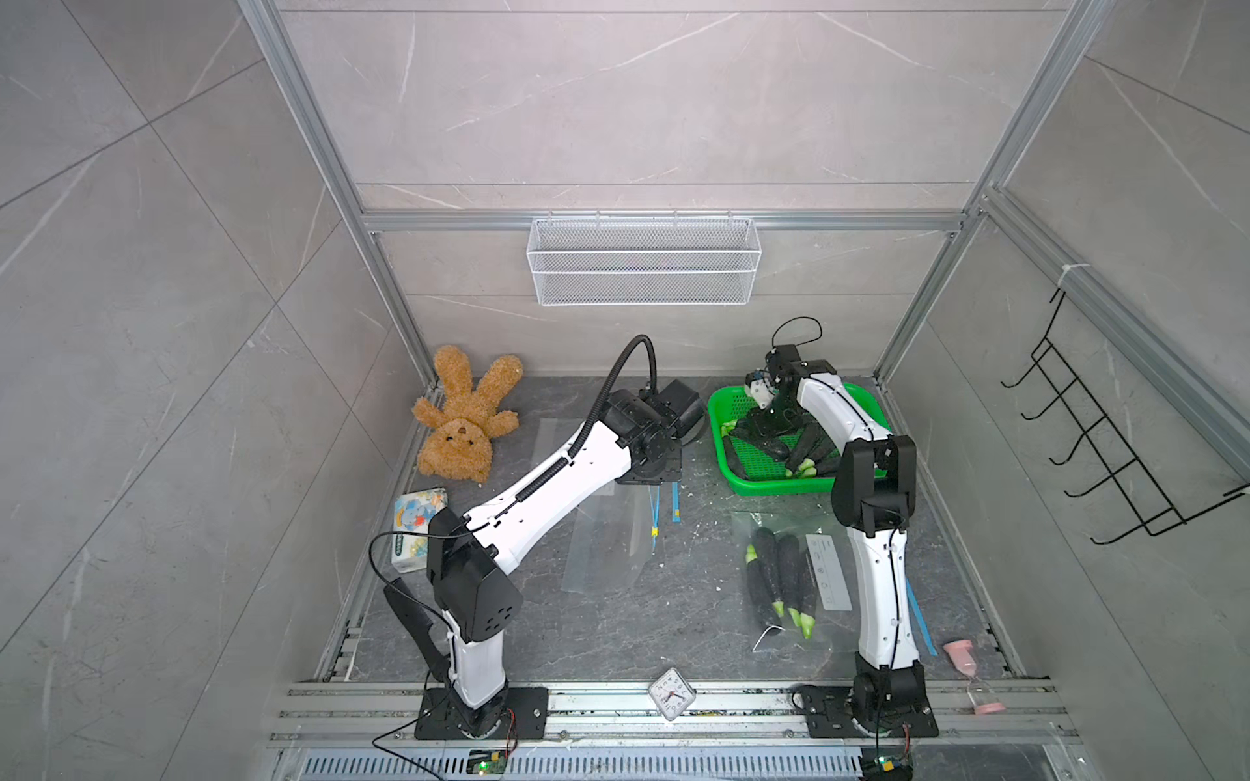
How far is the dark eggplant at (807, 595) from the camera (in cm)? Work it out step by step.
Endpoints: (807, 550), (807, 640)
True size ≈ 15.2 cm
Size in pixels = 640 - 550 = 90 px
Focal length ≈ 470 px
Depth = focal length * true size / size in pixels = 470 * 15.2 / 90 = 79.4 cm
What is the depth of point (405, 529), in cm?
89.7
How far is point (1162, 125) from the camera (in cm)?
61.9
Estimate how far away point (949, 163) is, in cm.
86.9
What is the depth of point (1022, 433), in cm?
85.8
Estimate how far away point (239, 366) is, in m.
0.674
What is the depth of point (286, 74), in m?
0.735
